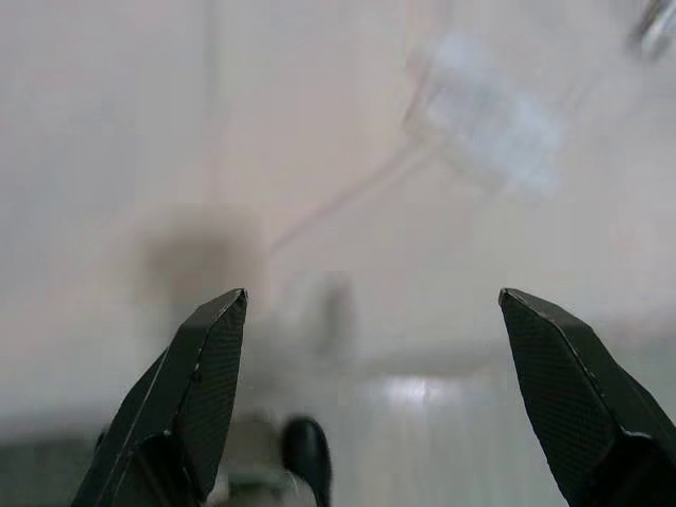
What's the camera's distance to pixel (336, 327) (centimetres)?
I'd say 25.3 centimetres.
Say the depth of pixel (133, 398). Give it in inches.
Approximately 2.7 inches.
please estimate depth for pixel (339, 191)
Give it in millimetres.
It's 269 millimetres away.
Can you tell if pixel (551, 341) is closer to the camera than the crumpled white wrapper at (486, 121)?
Yes.
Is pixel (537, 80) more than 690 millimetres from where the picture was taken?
No.
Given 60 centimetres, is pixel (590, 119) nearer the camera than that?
Yes.
